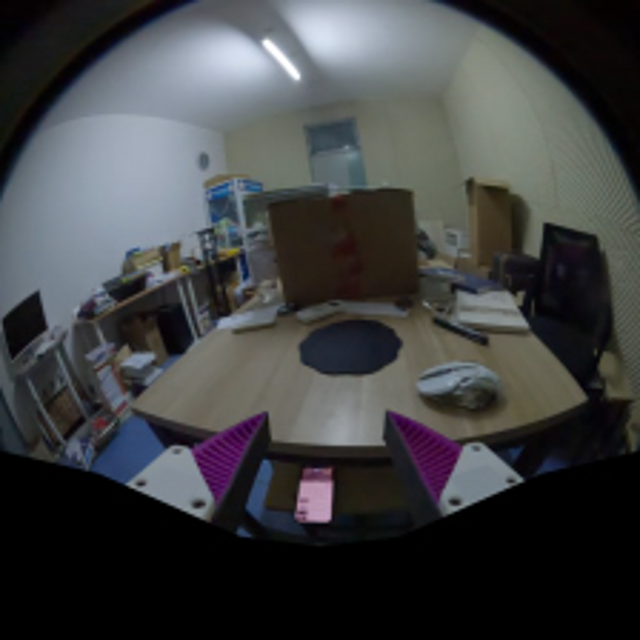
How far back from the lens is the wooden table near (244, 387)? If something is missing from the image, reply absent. The distance between the lens and the wooden table near (244, 387) is 400 mm.
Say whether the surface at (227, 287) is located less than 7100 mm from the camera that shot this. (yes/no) yes
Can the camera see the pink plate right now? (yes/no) no
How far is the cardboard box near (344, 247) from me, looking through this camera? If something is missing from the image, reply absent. Along the camera's viewing axis, the cardboard box near (344, 247) is 687 mm out.
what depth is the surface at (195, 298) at Along the camera's viewing axis, the surface at (195, 298) is 2682 mm out.
